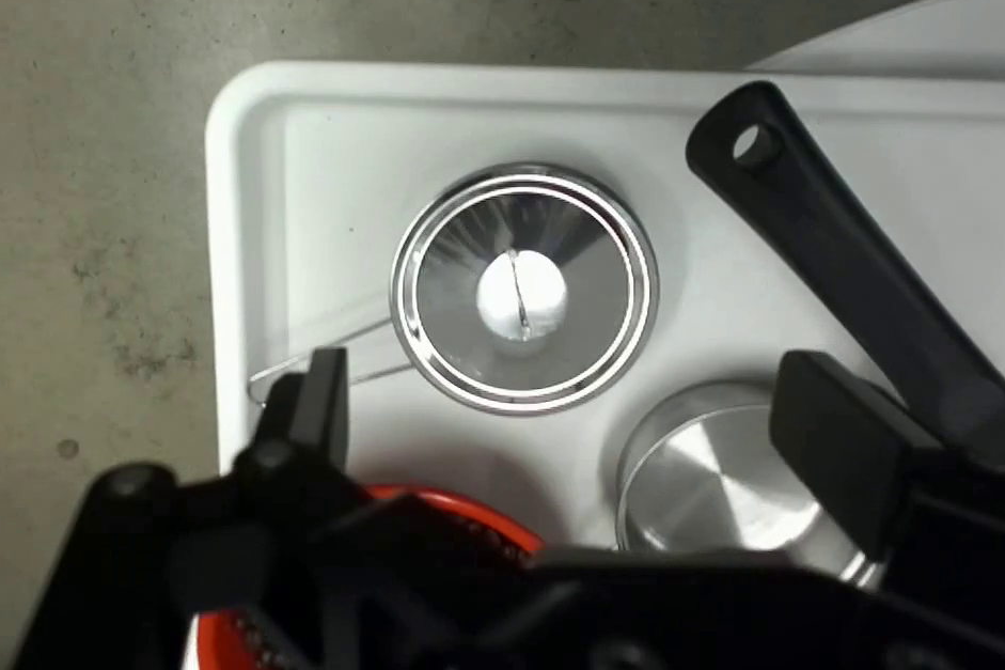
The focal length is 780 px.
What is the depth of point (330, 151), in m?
0.317
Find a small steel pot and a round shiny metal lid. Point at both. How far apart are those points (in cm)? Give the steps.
Small steel pot: at (709, 479), depth: about 32.3 cm
Round shiny metal lid: at (520, 361), depth: about 30.4 cm
Difference across the image: about 9.5 cm
Depth difference = 32.3 - 30.4 = 1.9 cm
Straight-line distance = sqrt(difference across the image^2 + depth difference^2) = sqrt(9.5^2 + 1.9^2) = 9.7 cm
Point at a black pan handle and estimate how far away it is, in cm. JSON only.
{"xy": [858, 243], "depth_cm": 22.6}
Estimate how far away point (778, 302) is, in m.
0.314
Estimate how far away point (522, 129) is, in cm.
30.4
